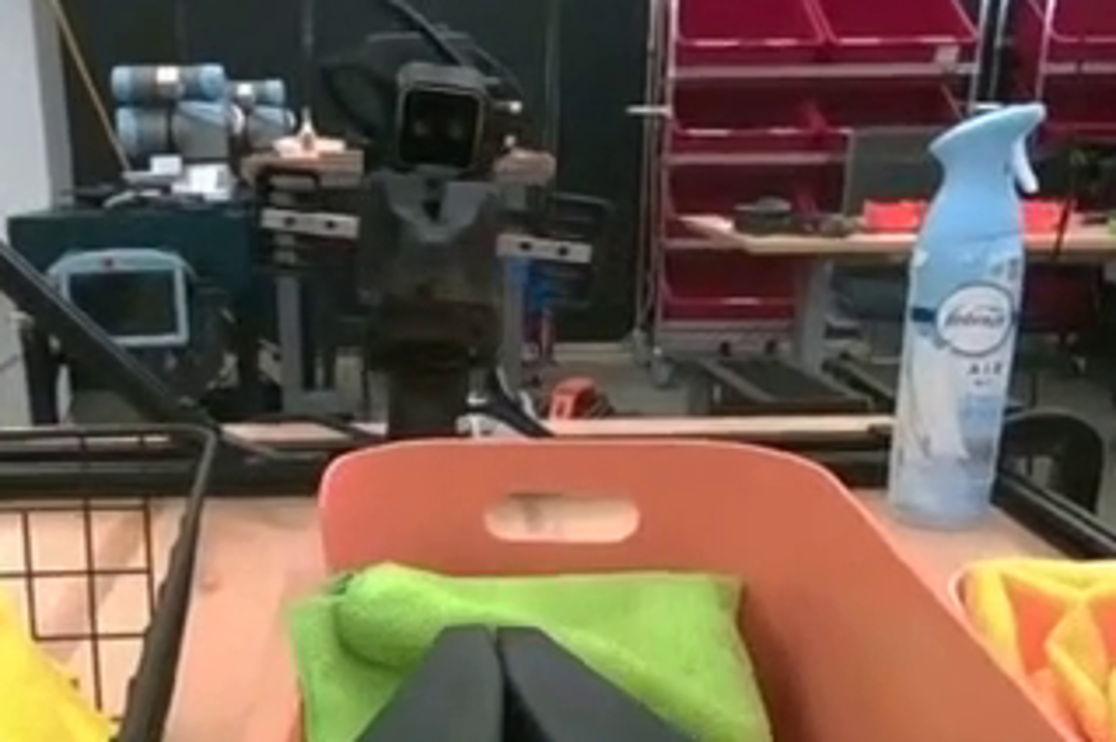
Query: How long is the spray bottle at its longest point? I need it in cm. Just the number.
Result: 23.7
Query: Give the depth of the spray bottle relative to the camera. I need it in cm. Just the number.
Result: 63.6
